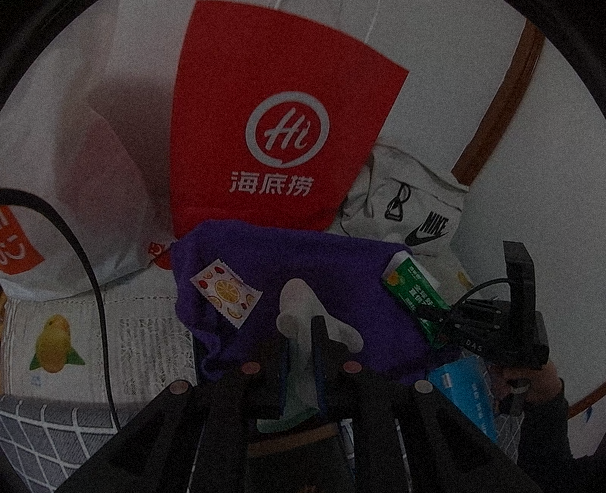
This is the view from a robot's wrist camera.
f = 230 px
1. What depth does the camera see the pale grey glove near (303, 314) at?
11.2 cm
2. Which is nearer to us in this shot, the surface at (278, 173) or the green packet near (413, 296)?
The surface at (278, 173)
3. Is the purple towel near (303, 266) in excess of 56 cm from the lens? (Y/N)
N
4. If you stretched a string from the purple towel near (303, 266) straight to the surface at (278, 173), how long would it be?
12.4 cm
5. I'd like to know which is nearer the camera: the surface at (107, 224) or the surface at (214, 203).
The surface at (107, 224)
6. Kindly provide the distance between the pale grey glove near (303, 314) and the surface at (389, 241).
30.6 cm
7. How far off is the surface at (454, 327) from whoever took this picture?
20.6 cm
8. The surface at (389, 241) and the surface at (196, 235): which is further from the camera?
The surface at (389, 241)
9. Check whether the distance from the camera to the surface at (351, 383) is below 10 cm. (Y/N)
Y
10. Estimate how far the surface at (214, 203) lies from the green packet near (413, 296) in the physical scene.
27.5 cm
